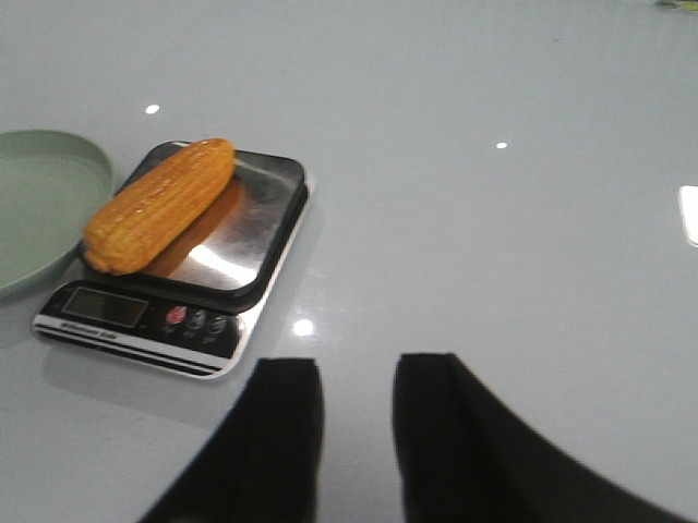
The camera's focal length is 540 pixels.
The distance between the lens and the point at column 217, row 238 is 38 cm.
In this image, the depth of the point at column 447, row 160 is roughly 49 cm.
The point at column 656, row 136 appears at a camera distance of 51 cm.
